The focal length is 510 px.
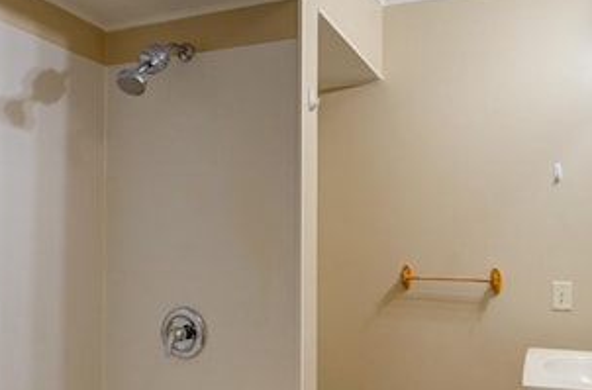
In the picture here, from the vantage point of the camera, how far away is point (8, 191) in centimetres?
167

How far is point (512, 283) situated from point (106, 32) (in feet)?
6.62

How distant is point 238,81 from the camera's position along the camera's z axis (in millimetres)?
1811

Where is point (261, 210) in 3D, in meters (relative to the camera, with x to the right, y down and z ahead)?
(-0.11, 0.06, 1.73)

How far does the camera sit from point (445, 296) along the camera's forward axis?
2.42 metres

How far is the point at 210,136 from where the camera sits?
6.03 ft

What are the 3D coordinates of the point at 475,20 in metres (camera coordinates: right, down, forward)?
(0.87, -0.83, 2.51)

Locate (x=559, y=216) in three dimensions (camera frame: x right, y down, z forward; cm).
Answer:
(120, 10, 225)

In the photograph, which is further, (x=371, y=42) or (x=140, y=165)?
(x=371, y=42)

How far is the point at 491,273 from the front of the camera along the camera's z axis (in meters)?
2.34

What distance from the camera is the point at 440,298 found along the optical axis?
2.43m

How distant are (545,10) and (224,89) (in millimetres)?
1573

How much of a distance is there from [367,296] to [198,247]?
1098 millimetres

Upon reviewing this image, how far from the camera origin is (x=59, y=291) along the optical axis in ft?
5.93

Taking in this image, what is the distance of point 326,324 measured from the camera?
2.67m

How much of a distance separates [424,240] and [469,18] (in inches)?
43.0

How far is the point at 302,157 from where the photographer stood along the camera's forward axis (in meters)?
1.70

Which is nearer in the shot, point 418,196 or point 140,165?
point 140,165

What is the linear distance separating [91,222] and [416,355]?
5.26 ft

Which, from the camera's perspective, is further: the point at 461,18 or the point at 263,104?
the point at 461,18

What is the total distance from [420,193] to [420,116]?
38 cm
